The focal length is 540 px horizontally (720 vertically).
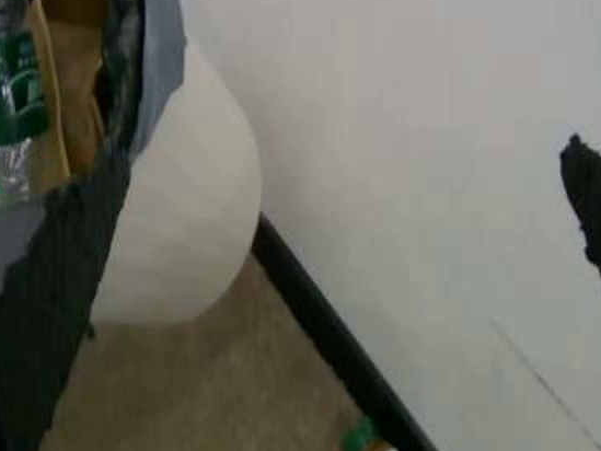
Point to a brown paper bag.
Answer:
(69, 48)

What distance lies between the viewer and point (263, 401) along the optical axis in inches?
25.10

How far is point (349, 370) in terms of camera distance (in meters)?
0.66

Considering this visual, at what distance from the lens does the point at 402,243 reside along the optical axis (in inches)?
22.08

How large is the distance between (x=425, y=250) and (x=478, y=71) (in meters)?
0.15

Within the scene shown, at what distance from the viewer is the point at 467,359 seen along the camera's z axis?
1.754 feet

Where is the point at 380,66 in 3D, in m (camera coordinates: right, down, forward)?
(0.079, -0.118, 0.519)

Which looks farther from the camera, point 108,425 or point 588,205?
point 108,425

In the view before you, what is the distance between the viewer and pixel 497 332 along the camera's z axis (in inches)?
19.62

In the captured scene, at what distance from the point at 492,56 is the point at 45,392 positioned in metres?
0.41

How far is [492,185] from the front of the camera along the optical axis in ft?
1.51

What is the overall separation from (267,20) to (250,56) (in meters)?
0.06

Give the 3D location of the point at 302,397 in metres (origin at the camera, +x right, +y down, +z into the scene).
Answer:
(0.003, 0.153, 0.655)

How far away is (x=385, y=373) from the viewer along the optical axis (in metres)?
0.63

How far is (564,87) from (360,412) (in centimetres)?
38.4

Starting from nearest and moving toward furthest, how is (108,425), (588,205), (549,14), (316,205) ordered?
1. (588,205)
2. (549,14)
3. (108,425)
4. (316,205)

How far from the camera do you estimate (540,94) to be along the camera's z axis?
1.339ft

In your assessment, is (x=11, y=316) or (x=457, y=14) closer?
(x=11, y=316)
